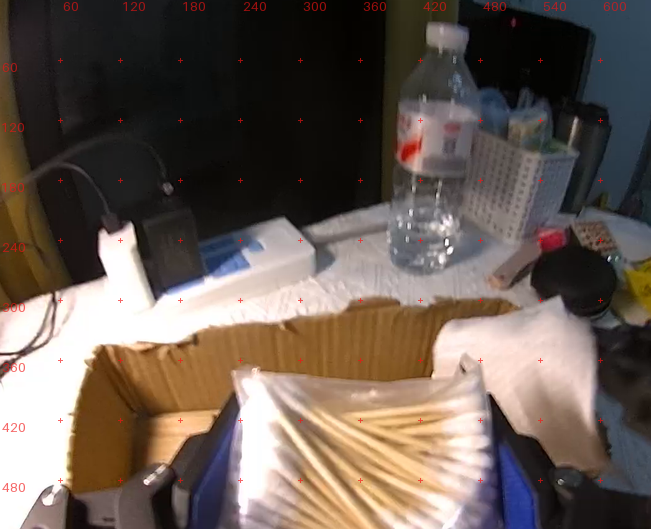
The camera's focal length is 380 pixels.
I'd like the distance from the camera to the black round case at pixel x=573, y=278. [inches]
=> 11.4 inches
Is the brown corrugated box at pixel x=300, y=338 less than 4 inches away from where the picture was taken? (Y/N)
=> N
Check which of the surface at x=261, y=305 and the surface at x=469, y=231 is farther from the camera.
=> The surface at x=469, y=231
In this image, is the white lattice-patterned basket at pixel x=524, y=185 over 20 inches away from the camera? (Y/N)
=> N
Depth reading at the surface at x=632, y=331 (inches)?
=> 5.0 inches
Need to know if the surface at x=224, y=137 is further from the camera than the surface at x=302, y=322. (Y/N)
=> Y
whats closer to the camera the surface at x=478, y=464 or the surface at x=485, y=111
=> The surface at x=478, y=464
